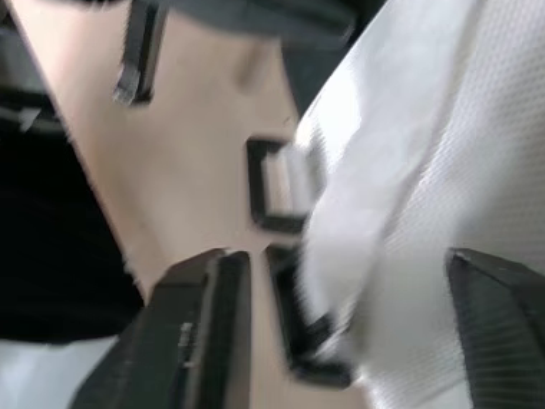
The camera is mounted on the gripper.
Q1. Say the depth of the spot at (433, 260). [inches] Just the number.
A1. 4.1

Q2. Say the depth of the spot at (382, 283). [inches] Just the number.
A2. 4.3

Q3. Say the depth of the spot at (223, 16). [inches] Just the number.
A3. 6.6

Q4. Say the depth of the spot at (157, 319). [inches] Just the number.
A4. 2.8

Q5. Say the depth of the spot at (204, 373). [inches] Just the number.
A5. 2.5

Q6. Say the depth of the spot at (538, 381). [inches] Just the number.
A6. 2.6

